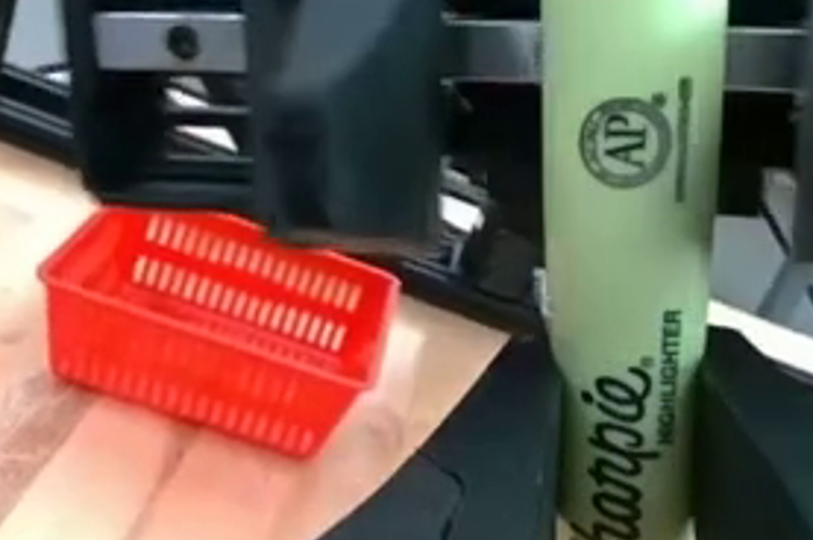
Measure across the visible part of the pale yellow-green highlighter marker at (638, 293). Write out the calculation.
True size ≈ 1.6 cm
Endpoints: (544, 293), (708, 293)
Size in the image = 708 - 544 = 164 px
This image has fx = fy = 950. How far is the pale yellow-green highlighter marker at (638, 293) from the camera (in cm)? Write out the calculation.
Distance = focal length * true size / size in the image = 950 * 1.6 / 164 = 9.3 cm
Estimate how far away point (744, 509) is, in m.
0.077
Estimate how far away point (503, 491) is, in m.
0.067
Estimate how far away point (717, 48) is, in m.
0.088
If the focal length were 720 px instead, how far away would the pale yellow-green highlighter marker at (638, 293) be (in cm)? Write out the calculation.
Distance = focal length * true size / size in the image = 720 * 1.6 / 164 = 7.0 cm
